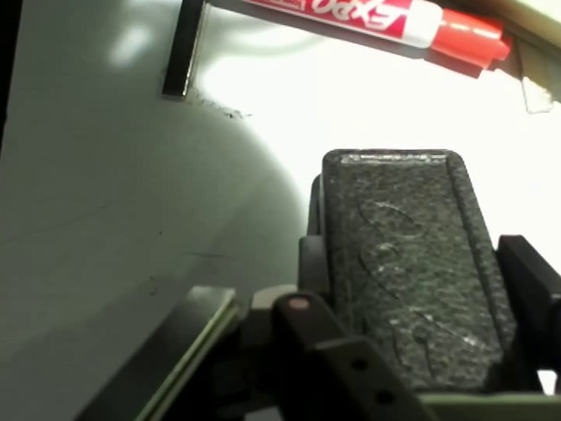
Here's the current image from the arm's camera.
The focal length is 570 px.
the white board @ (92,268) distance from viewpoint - 233 millimeters
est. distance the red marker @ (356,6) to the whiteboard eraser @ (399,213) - 93 millimeters
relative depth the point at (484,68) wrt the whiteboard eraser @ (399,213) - 47 millimeters
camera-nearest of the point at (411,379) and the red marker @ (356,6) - the point at (411,379)
